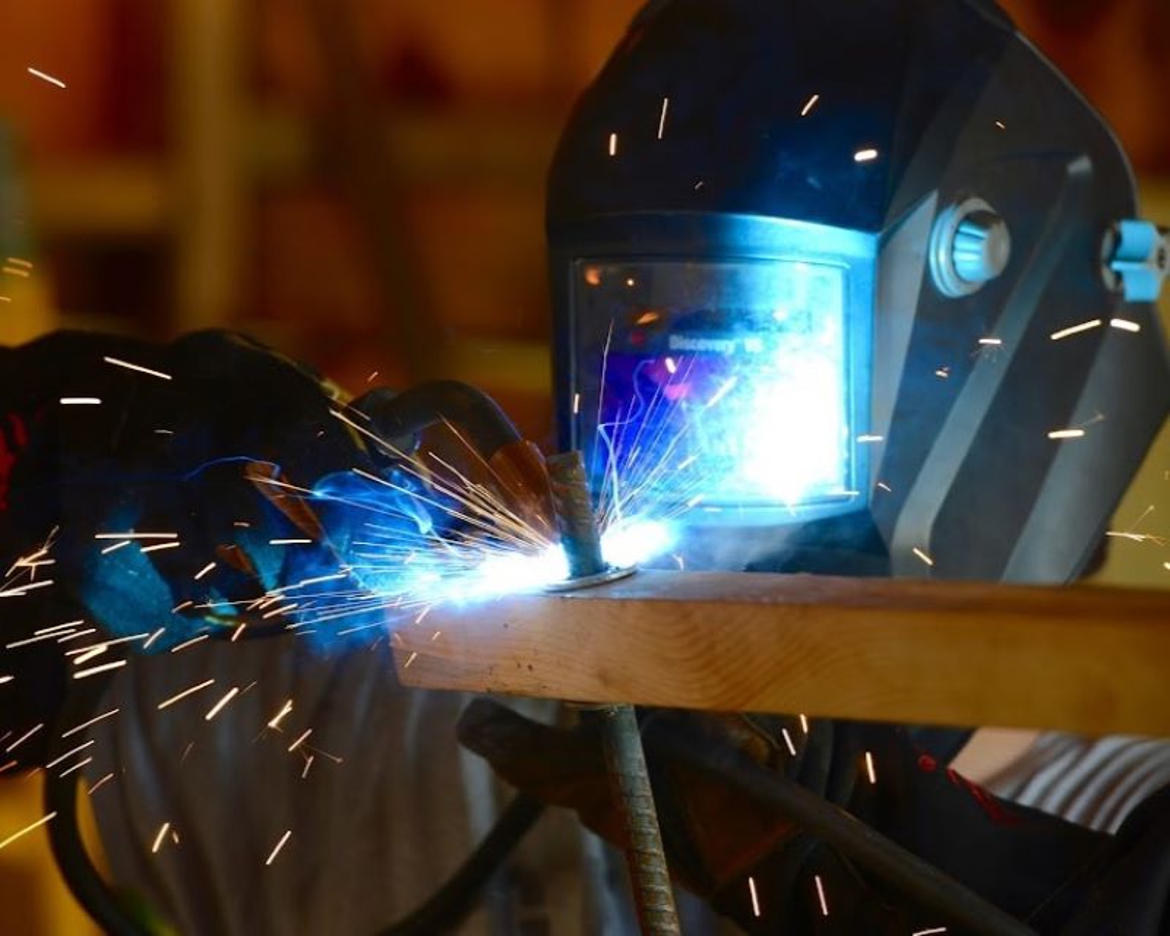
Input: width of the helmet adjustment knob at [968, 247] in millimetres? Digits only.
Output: 40
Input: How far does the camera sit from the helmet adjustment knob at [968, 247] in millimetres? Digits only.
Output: 829
